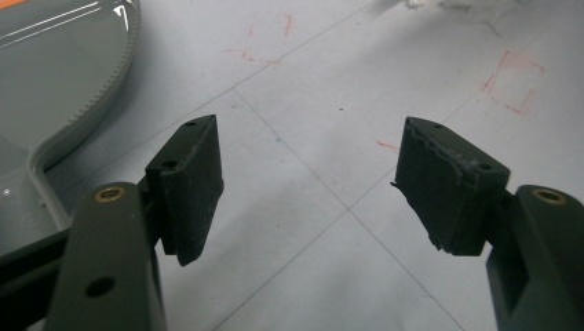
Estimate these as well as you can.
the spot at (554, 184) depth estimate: 6 in
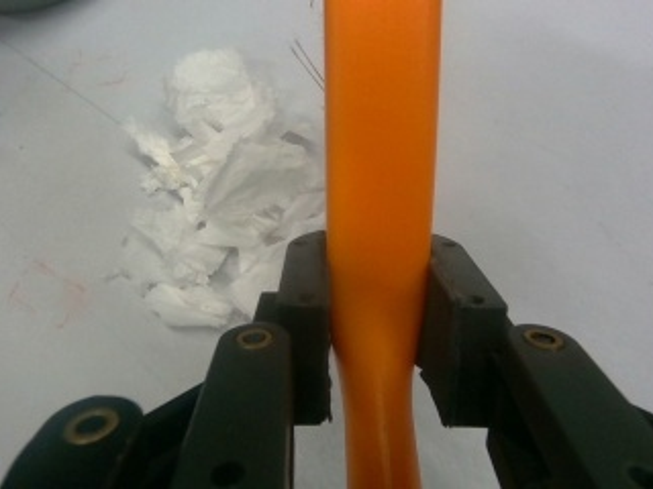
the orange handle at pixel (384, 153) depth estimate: 3 in
